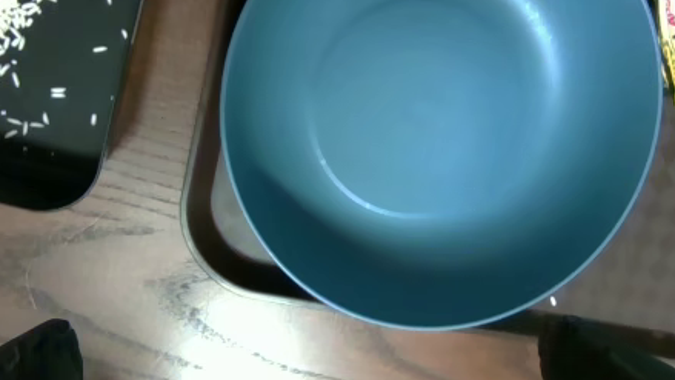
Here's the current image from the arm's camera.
Question: Report the depth value at the surface at (522, 143).
A. 43 cm B. 28 cm
Answer: B.

Question: I need to know if the surface at (482, 31) is closer than 40 cm to the camera.
A. No B. Yes
Answer: B.

Question: I need the actual distance from the surface at (497, 182) to the surface at (96, 373), not the on-screen one.
A. 16 cm B. 25 cm
Answer: B.

Question: What's the z-distance of the surface at (412, 351) from the camera?
A. 30 cm B. 45 cm C. 67 cm
Answer: A.

Question: Estimate depth: the surface at (96, 373).
A. 59 cm B. 6 cm C. 13 cm D. 27 cm
Answer: D.

Question: For the surface at (23, 23) and the surface at (497, 182), which is farther from the camera?
A. the surface at (497, 182) B. the surface at (23, 23)
Answer: A.

Question: Report the depth value at the surface at (399, 62).
A. 41 cm B. 26 cm
Answer: B.

